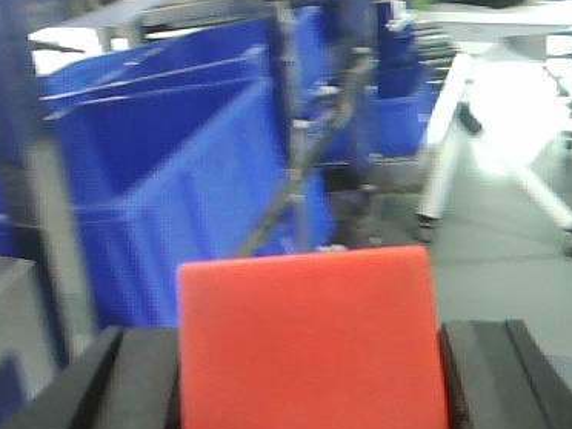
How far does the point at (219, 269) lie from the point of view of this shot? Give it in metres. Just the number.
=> 0.106
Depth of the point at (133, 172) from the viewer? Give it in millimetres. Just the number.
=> 1272
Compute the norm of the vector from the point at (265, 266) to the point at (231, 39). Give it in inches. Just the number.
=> 68.9
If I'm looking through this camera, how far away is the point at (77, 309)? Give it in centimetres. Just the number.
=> 67.8
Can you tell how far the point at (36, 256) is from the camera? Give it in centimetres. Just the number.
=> 64.7
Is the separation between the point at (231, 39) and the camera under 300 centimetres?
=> Yes
